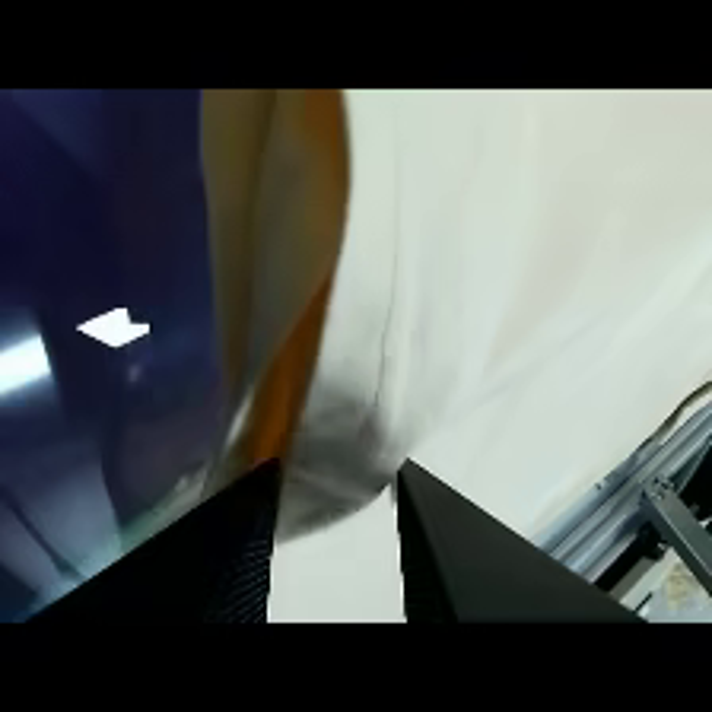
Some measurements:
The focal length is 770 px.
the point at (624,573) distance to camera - 817 mm
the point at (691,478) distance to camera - 760 mm
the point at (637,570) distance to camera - 810 mm
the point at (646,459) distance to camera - 664 mm
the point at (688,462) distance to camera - 715 mm
